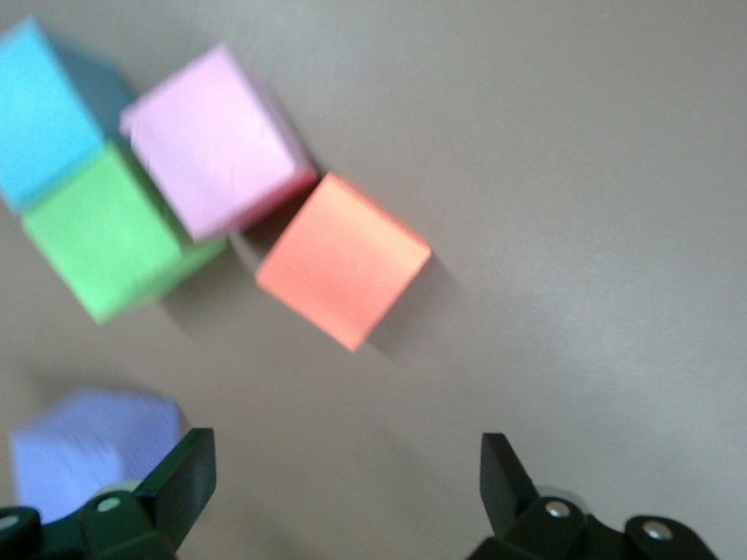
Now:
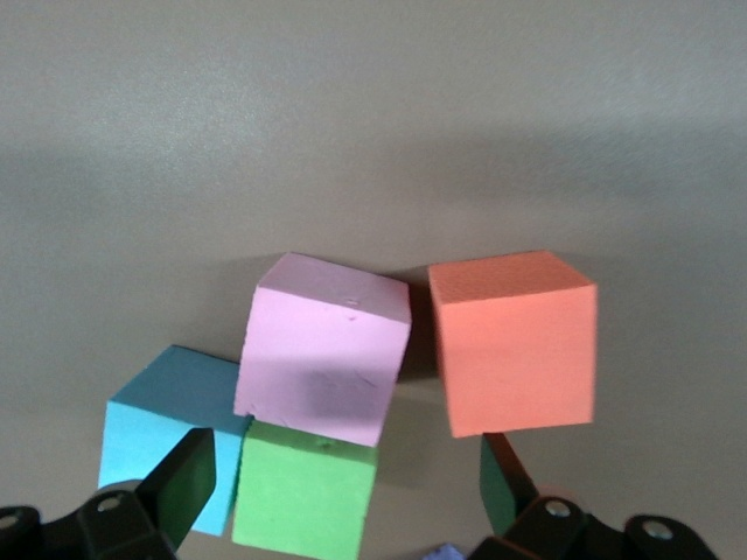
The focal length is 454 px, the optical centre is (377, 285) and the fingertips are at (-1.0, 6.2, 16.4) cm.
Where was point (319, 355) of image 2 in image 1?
[218, 137]
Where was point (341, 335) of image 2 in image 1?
[245, 140]
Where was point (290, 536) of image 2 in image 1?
[68, 250]
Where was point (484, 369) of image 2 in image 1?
[318, 243]
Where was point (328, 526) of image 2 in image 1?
[104, 271]
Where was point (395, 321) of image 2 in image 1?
[288, 160]
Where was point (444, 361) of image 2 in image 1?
[297, 217]
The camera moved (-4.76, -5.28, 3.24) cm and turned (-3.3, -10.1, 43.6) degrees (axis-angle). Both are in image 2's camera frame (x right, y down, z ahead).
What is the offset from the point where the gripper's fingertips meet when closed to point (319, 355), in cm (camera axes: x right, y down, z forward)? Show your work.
Same point in image 1: (218, 137)
Lens distortion: small
With the camera's turn undone = (218, 137) rotated by (3.3, 10.1, -43.6) degrees = (232, 236)
Parallax in y = 236 - 355 = -119 px
Pixels from centre = 236 - 285 = -49 px
Depth = (focal length * move down - pixels from centre * move ahead) / parallax = (454 * (-5.28) - (-49) * 3.24) / (-119) = (-2397.12 - (-158.76)) / (-119) = -2238.36 / (-119) = 18.8 cm
Right of the camera = (x - centre x) * depth / focal length = (319 - 377) * 18.8 / 454 = -2.4 cm
Down from the camera = (y - centre y) * depth / focal length = (355 - 285) * 18.8 / 454 = 2.9 cm
Offset = (right, down, depth) - fingertips = (-2.4, 2.9, 18.8) - (-1.0, 6.2, 16.4) = (-1.4, -3.3, 2.4) cm
Between the fingers? no
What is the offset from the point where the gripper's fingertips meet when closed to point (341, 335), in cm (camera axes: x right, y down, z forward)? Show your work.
Same point in image 1: (245, 140)
Lens distortion: small
With the camera's turn undone = (245, 140) rotated by (3.3, 10.1, -43.6) degrees = (251, 220)
Parallax in y = 220 - 335 = -115 px
Pixels from centre = 220 - 285 = -65 px
Depth = (focal length * move down - pixels from centre * move ahead) / parallax = (454 * (-5.28) - (-65) * 3.24) / (-115) = (-2397.12 - (-210.6)) / (-115) = -2186.52 / (-115) = 19.0 cm
Right of the camera = (x - centre x) * depth / focal length = (341 - 377) * 19.0 / 454 = -1.5 cm
Down from the camera = (y - centre y) * depth / focal length = (335 - 285) * 19.0 / 454 = 2.1 cm
Offset = (right, down, depth) - fingertips = (-1.5, 2.1, 19.0) - (-1.0, 6.2, 16.4) = (-0.5, -4.1, 2.6) cm
Between the fingers? no
